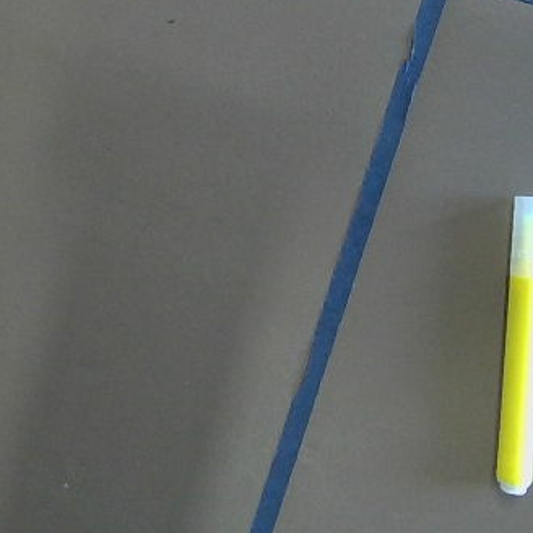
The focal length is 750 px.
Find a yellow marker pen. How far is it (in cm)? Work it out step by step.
Location: (528, 246)
Edges: (513, 494), (531, 198)
Size in the image = sqrt((531 - 513)**2 + (494 - 198)**2) = 297 px
True size ~ 13.3 cm
Depth = focal length * true size / size in the image = 750 * 13.3 / 297 = 33.6 cm
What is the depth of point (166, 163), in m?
0.34
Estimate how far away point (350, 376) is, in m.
0.34
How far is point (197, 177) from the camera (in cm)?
34.1
